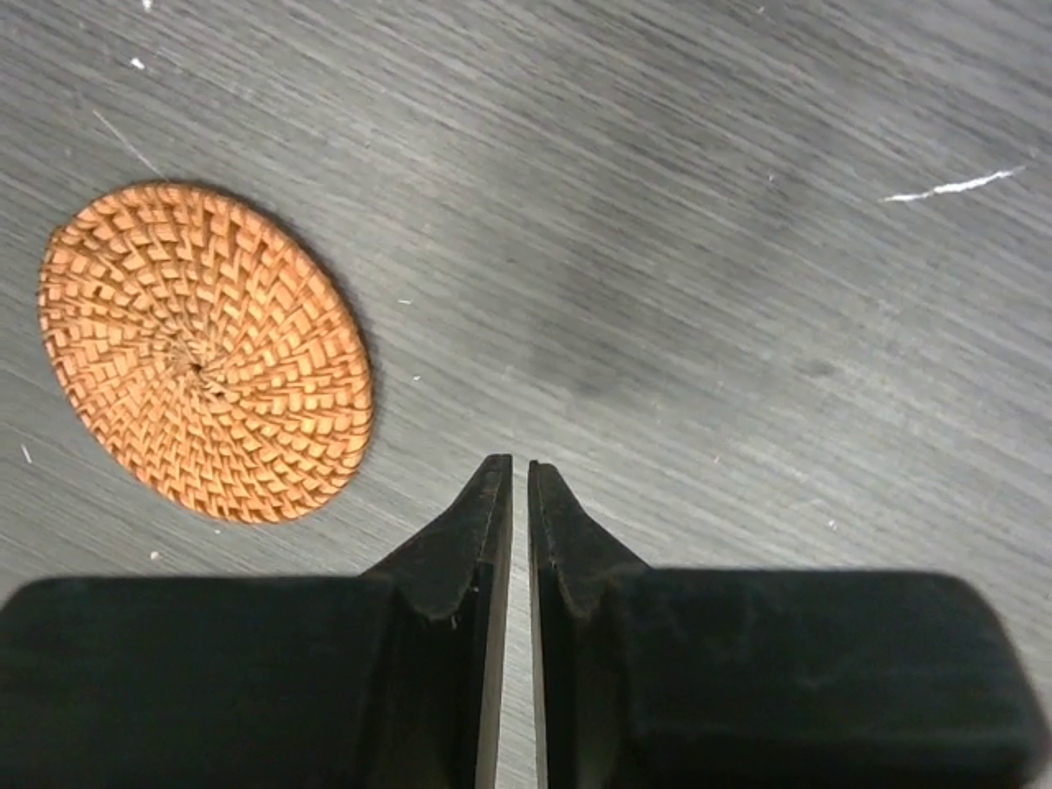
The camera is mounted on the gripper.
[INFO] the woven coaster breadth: 4.1 in
